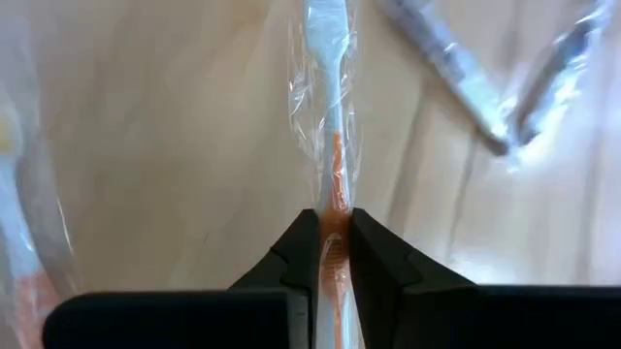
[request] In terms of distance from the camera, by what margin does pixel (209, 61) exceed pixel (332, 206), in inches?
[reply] 0.8 inches
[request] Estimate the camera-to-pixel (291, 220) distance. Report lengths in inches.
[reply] 5.3 inches
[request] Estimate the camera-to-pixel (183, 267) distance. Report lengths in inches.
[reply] 4.6 inches
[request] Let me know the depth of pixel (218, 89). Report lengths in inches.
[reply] 4.9 inches
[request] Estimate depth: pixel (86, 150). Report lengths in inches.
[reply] 4.1 inches
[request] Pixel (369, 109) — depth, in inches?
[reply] 6.0 inches
